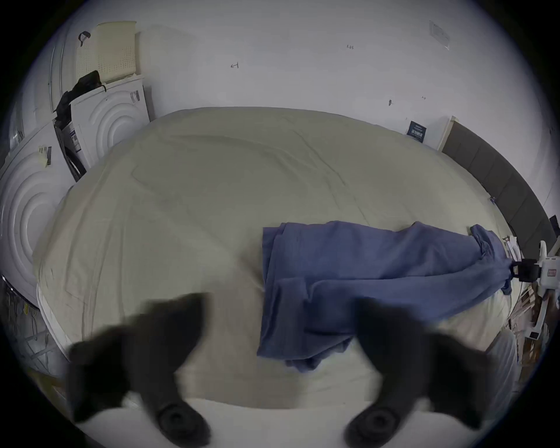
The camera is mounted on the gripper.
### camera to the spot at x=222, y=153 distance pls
It's roughly 31.2 centimeters from the lens.

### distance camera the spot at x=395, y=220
22.3 centimeters, roughly.

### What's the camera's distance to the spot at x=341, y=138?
About 44.7 centimeters.

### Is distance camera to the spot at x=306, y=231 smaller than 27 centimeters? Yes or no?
Yes

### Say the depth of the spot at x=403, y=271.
Roughly 16.4 centimeters from the viewpoint.

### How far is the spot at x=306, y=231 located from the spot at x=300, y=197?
Around 6.8 centimeters, point to point.

